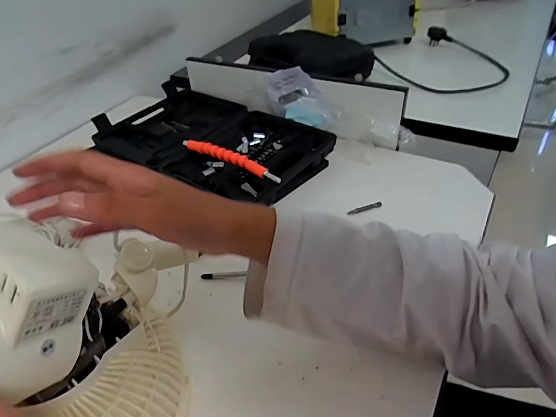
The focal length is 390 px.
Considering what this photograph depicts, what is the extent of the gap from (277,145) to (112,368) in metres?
0.39

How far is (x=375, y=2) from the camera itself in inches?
33.17

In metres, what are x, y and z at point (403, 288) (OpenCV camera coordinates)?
(0.092, 0.059, 0.290)

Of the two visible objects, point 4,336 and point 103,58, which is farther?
point 103,58

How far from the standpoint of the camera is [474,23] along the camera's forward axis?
43.81 inches

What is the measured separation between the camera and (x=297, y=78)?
0.60m

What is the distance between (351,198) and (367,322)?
259 millimetres

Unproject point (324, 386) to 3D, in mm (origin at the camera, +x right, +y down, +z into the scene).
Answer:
(41, 155, 342)

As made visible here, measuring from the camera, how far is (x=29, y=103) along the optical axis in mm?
655

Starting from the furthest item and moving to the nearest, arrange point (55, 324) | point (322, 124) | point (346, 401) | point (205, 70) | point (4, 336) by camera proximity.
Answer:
1. point (205, 70)
2. point (322, 124)
3. point (346, 401)
4. point (55, 324)
5. point (4, 336)

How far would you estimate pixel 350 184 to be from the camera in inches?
21.89

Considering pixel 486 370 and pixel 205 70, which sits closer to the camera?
pixel 486 370

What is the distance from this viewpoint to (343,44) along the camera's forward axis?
803 mm

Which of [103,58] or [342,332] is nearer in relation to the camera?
[342,332]

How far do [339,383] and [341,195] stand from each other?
10.62 inches

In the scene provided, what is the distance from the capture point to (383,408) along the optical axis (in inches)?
12.87

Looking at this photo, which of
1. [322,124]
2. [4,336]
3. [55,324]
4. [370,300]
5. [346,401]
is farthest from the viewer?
[322,124]

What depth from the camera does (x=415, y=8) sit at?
2.805 feet

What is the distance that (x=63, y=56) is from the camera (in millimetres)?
694

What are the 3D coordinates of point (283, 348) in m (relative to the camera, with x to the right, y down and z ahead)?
(0.005, 0.127, 0.356)

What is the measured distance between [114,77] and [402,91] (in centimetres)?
54.8

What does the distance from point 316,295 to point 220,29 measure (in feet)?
4.19

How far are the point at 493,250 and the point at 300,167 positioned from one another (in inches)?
10.48
